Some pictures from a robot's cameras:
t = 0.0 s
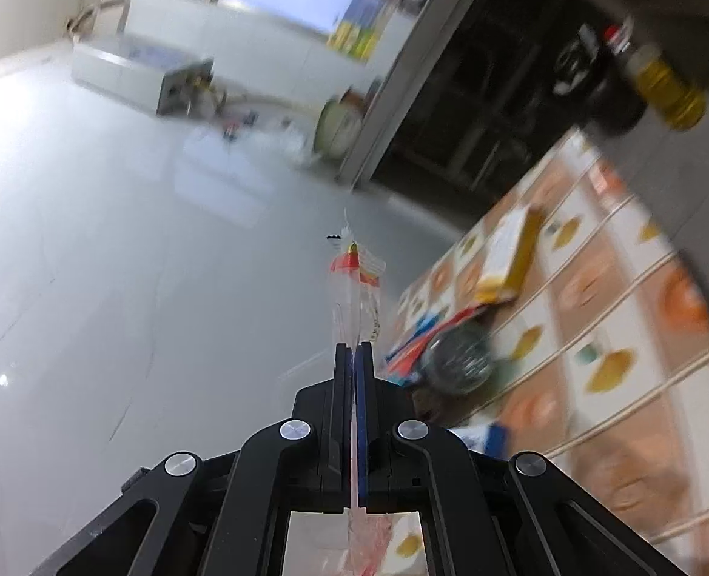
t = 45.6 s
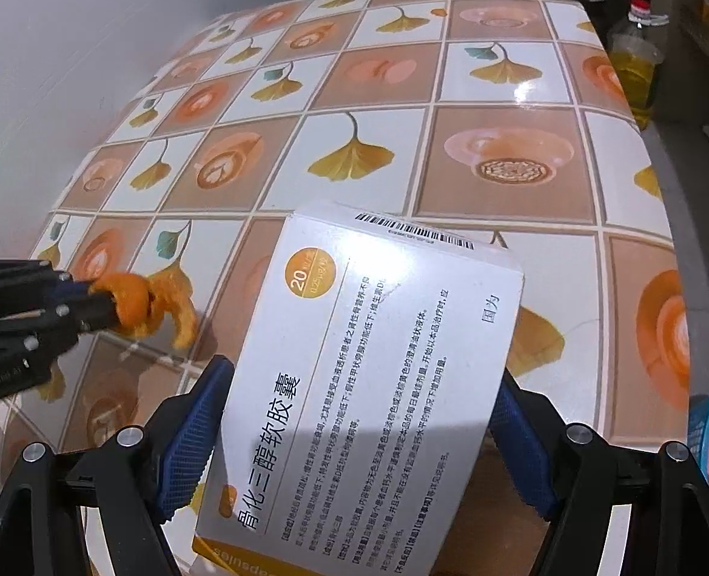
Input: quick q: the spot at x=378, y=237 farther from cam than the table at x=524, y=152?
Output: no
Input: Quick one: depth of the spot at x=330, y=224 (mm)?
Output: 104 millimetres
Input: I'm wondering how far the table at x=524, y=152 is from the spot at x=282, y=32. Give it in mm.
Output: 342 millimetres
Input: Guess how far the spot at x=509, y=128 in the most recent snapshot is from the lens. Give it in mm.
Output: 192 millimetres
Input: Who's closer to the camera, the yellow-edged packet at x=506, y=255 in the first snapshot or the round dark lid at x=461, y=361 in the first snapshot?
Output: the round dark lid
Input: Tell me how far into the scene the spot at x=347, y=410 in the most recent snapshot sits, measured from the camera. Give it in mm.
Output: 93 millimetres
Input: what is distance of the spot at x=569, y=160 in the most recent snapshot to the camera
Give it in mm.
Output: 170 millimetres
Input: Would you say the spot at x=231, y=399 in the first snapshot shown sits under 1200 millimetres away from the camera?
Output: yes
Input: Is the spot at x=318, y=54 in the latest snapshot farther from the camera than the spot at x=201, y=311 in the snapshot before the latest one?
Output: no
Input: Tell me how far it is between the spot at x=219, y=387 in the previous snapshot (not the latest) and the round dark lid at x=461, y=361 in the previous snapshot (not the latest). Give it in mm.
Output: 459 millimetres
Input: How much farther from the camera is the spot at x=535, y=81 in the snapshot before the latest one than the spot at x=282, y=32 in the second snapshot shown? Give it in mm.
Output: 787 millimetres
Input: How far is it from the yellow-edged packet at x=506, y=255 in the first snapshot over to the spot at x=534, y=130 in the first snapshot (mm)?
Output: 1173 millimetres
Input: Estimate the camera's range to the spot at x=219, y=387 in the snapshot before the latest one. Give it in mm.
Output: 631 millimetres
